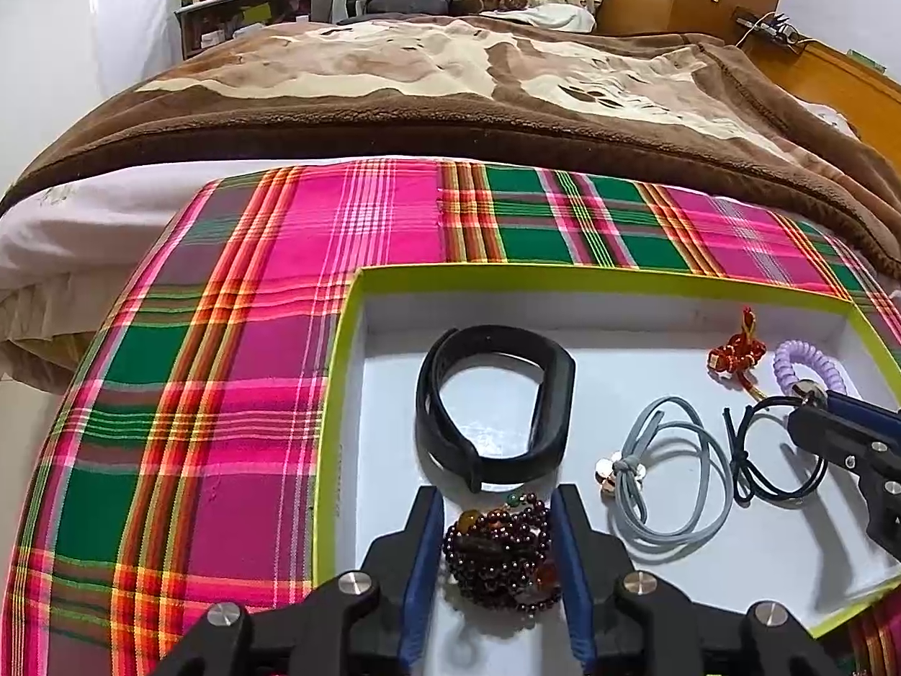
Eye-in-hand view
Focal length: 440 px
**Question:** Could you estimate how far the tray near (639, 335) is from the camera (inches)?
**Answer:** 7.6

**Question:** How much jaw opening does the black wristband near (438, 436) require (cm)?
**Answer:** 5.0

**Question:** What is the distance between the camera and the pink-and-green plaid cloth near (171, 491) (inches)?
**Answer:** 4.9

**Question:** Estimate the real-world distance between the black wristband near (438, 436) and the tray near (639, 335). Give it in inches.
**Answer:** 4.2

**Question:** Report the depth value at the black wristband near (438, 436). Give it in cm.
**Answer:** 13.6

